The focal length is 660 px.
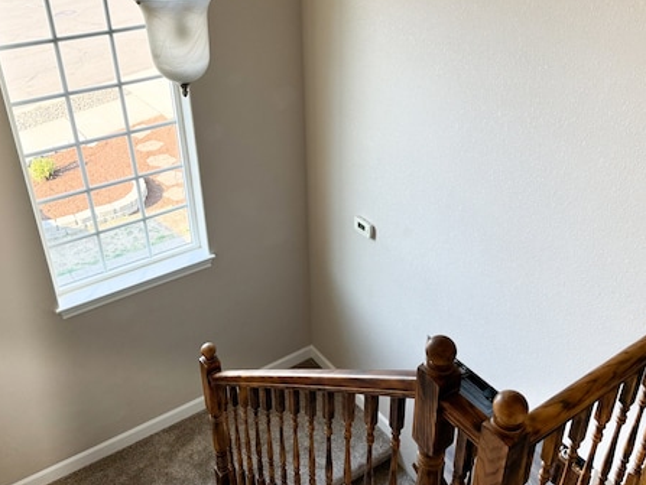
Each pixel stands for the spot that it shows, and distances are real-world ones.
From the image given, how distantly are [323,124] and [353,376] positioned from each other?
94.5 inches

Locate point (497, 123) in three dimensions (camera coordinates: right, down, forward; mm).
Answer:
(743, -507, 2782)

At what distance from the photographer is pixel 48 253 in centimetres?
363

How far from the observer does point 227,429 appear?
330 cm

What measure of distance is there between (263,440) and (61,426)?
1255 millimetres

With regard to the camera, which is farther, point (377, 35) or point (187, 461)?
point (187, 461)

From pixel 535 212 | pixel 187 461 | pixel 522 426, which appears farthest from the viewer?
pixel 187 461

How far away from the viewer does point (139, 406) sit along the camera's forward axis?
4.43m

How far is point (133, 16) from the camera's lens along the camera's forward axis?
11.5 ft

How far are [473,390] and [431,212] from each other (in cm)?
91

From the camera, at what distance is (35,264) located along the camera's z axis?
3.61 meters

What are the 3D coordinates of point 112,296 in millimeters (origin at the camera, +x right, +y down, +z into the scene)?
(-1237, 316, 3924)

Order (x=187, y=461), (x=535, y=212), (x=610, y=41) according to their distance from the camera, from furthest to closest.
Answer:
(x=187, y=461) > (x=535, y=212) > (x=610, y=41)

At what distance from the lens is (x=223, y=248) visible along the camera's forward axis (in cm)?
426

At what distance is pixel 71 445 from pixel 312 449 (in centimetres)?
236

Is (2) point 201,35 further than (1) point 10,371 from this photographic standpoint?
No

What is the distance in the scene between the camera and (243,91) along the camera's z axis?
3859 millimetres

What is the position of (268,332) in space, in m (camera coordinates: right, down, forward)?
(-0.39, 0.65, 4.80)

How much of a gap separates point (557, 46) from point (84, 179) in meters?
2.57

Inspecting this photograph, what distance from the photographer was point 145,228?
407 cm

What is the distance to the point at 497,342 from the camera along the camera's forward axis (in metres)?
3.20

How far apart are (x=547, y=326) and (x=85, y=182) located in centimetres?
254

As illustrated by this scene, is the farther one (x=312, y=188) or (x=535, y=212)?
(x=312, y=188)
